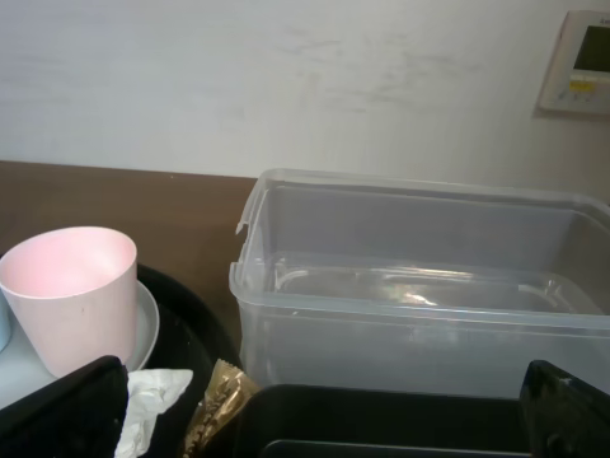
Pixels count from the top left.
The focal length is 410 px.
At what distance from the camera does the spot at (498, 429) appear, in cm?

26.1

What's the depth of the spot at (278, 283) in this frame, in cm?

39.5

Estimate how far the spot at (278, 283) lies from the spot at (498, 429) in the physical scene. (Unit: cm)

21.6

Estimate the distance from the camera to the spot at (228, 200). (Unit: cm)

55.1

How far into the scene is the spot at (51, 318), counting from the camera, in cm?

25.6

